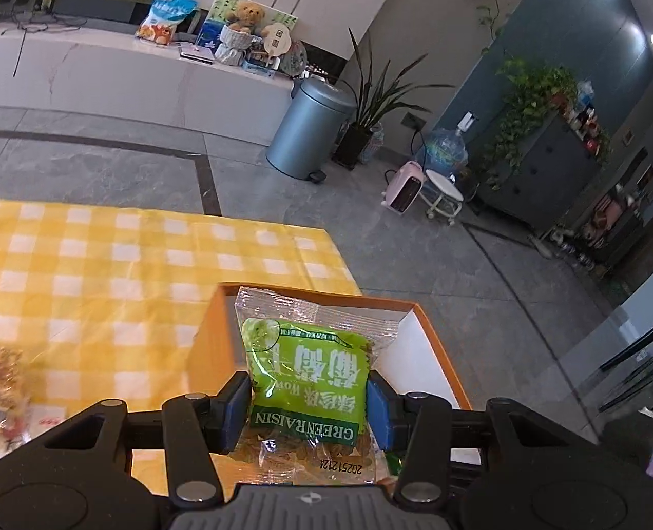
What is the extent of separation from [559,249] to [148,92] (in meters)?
3.838

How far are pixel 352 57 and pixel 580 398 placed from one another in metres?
2.112

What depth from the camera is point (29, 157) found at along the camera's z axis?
92.7 centimetres

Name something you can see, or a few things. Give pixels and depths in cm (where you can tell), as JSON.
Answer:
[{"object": "green raisin packet", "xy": [308, 371], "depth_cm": 13.3}, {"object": "orange box", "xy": [437, 336]}, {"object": "metal bin", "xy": [308, 125], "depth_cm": 147.9}, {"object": "yellow checked cloth", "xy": [77, 265], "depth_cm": 34.5}]

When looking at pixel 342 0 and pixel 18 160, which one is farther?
pixel 342 0

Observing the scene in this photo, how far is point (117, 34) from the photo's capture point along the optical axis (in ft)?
3.923

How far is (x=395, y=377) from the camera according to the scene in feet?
1.306

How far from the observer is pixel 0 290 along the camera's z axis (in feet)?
0.895

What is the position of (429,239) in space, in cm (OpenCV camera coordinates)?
(50.5, -12.7, 183.5)

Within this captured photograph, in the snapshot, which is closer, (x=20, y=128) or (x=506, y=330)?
(x=20, y=128)

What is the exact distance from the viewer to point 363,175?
2.007 metres

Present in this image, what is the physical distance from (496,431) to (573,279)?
3744 millimetres

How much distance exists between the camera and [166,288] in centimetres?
38.6

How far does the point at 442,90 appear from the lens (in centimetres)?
207.8

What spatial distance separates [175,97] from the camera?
1361mm

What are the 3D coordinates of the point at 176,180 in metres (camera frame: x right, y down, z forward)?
(-0.504, -0.291, 1.207)

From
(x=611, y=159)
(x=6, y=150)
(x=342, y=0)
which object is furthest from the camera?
(x=611, y=159)

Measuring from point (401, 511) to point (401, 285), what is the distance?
54.59 inches
